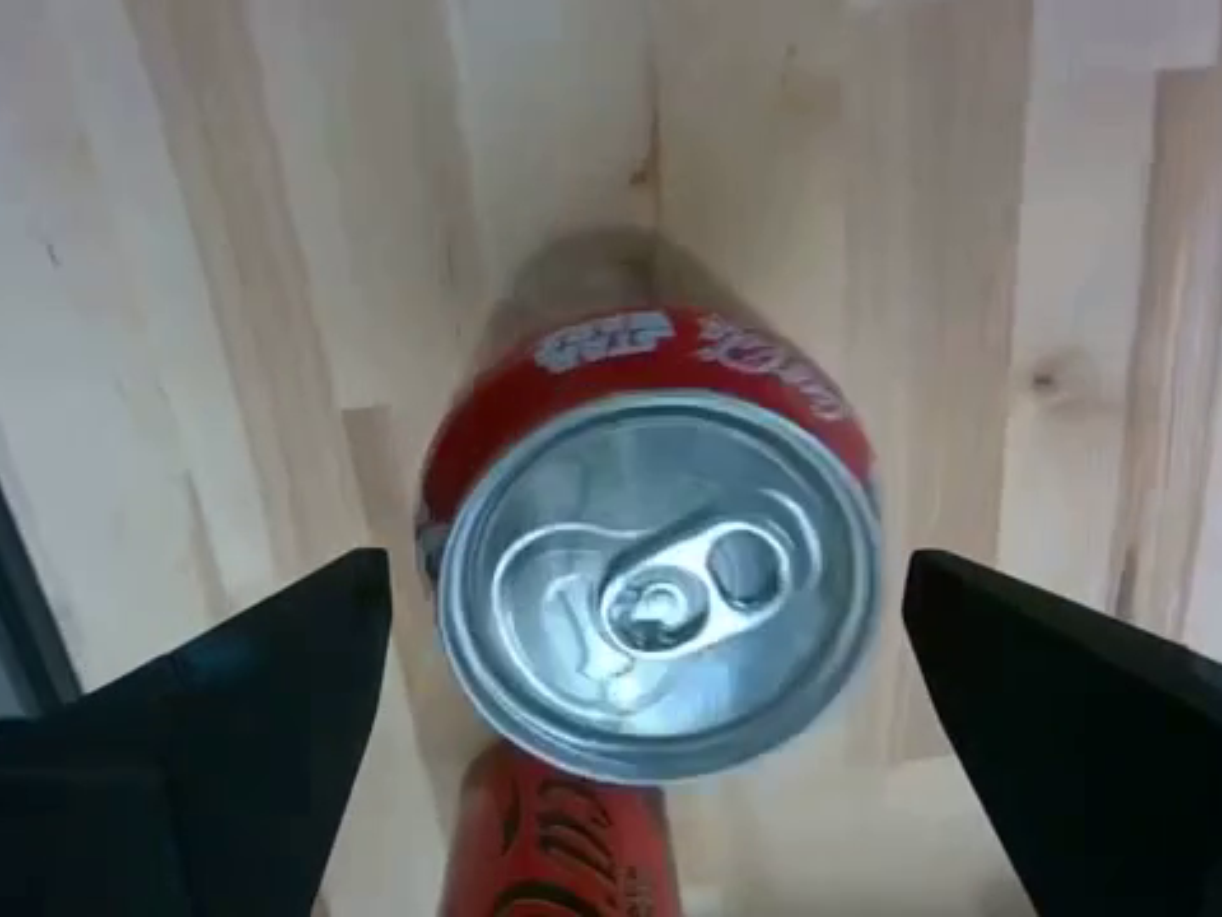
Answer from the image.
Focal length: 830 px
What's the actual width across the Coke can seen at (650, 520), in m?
0.061

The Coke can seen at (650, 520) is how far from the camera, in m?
0.097

